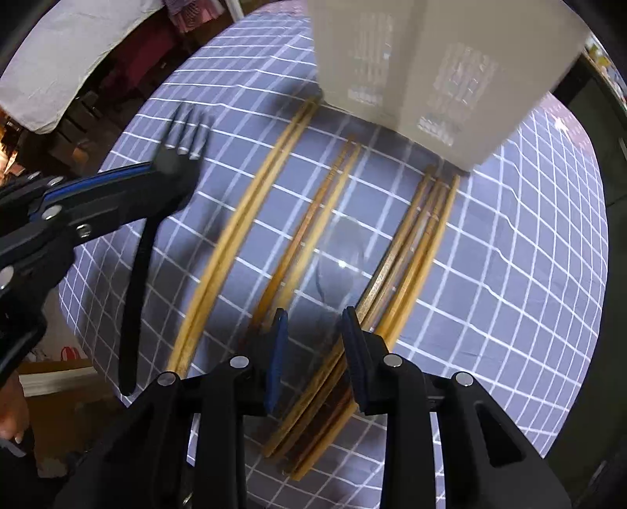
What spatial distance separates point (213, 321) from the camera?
0.162 metres

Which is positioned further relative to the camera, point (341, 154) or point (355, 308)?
point (341, 154)

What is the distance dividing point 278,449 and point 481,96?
258 millimetres

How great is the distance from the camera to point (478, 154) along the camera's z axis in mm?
121

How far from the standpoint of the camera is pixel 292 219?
16.8 cm

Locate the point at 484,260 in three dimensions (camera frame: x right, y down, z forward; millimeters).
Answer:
(131, 2, 148)

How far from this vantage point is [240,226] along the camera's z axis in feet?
0.561

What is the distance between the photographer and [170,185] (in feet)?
0.331

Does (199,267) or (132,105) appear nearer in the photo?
(199,267)

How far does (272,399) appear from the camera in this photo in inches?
2.64

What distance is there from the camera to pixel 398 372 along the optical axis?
68 millimetres

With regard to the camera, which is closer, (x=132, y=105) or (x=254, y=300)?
(x=254, y=300)

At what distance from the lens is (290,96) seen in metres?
0.190

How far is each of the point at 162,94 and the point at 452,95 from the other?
0.332m

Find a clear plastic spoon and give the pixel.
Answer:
[339,255]

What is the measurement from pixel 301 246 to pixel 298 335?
60mm

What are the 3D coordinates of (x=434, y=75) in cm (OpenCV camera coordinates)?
(6.2, -9.3, 8.4)

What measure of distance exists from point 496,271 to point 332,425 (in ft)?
0.545
